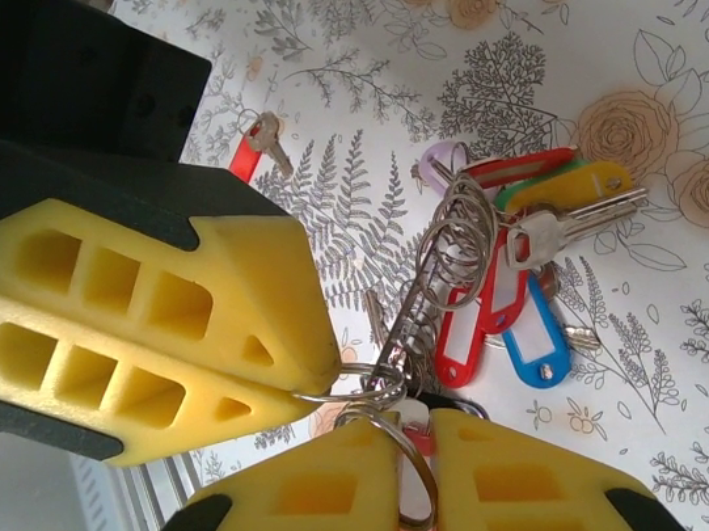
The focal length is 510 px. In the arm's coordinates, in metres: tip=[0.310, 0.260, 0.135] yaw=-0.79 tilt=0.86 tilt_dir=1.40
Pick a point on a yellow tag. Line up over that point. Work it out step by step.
Yellow tag: pixel (564, 185)
Spot straight below the gripper: (596, 390)
Error right in the picture ≈ 0.001 m
Error up in the picture ≈ 0.075 m
Picture right, in the arm's axes = (cos(yaw), sin(yaw)) = (cos(-0.79), sin(-0.79)) = (0.704, -0.710)
Picture up, in the arm's axes = (-sin(yaw), cos(yaw)) = (0.710, 0.704)
Move = error right * picture right + error up * picture up = 0.001 * (0.704, -0.710) + 0.075 * (0.710, 0.704) = (0.054, 0.052) m
Target = tip + move = (0.310, 0.260) + (0.054, 0.052) = (0.364, 0.312) m
Distance to move = sqrt(0.054^2 + 0.052^2) = 0.075 m
Lined up before the move (within 0.02 m)? 0.075 >= 0.02, so no
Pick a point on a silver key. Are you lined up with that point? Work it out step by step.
Silver key: pixel (572, 227)
Spot straight below the gripper: (596, 390)
Error right in the picture ≈ 0.003 m
Error up in the picture ≈ 0.059 m
Picture right, in the arm's axes = (cos(yaw), sin(yaw)) = (cos(-0.79), sin(-0.79)) = (0.704, -0.710)
Picture up, in the arm's axes = (-sin(yaw), cos(yaw)) = (0.710, 0.704)
Move = error right * picture right + error up * picture up = 0.003 * (0.704, -0.710) + 0.059 * (0.710, 0.704) = (0.044, 0.039) m
Target = tip + move = (0.310, 0.260) + (0.044, 0.039) = (0.354, 0.299) m
Distance to move = sqrt(0.044^2 + 0.039^2) = 0.059 m
Lined up (within 0.02 m)? 0.059 >= 0.02, so no
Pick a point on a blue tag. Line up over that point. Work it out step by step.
Blue tag: pixel (531, 346)
Spot straight below the gripper: (596, 390)
Error right in the picture ≈ -0.022 m
Error up in the picture ≈ 0.018 m
Picture right, in the arm's axes = (cos(yaw), sin(yaw)) = (cos(-0.79), sin(-0.79)) = (0.704, -0.710)
Picture up, in the arm's axes = (-sin(yaw), cos(yaw)) = (0.710, 0.704)
Move = error right * picture right + error up * picture up = -0.022 * (0.704, -0.710) + 0.018 * (0.710, 0.704) = (-0.003, 0.028) m
Target = tip + move = (0.310, 0.260) + (-0.003, 0.028) = (0.307, 0.288) m
Distance to move = sqrt((-0.003)^2 + 0.028^2) = 0.028 m
Lined up before the move (within 0.02 m)? 0.028 >= 0.02, so no
